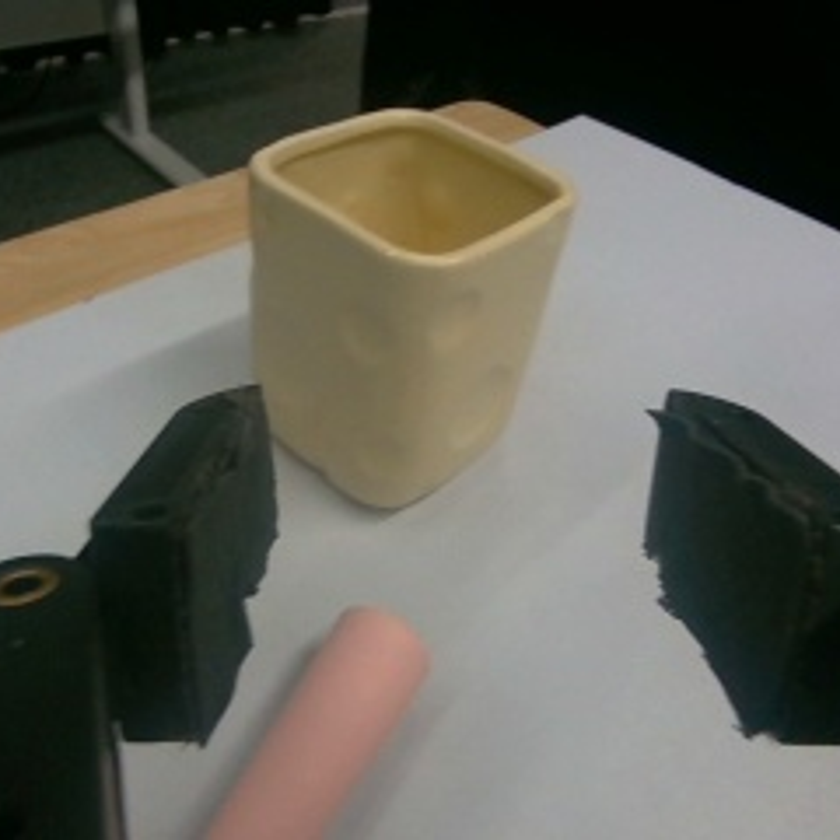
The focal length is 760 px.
Tell me how wide the cream square cup is. (in cm) Digits only.
=> 9.7
At what distance from the camera does the cream square cup appear? (in cm) Digits only.
=> 28.3
